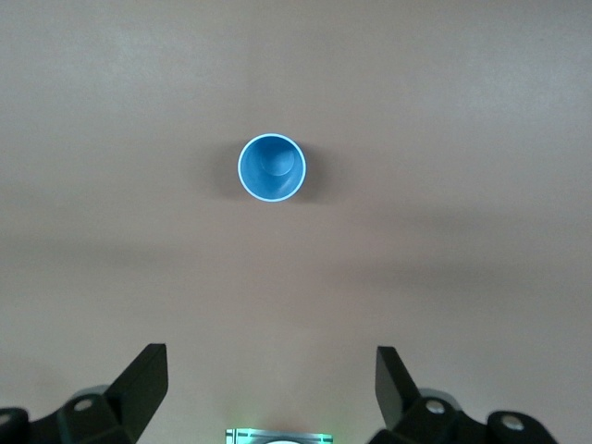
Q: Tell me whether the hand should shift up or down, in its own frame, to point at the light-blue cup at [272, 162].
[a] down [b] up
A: [b]
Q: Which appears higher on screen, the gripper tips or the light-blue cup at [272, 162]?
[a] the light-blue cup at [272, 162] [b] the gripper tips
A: [a]
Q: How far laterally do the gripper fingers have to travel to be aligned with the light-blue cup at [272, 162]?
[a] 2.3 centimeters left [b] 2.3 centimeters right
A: [a]
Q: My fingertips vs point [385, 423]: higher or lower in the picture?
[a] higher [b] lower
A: [a]
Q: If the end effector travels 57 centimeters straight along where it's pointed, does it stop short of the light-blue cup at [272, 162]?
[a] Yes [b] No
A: [b]
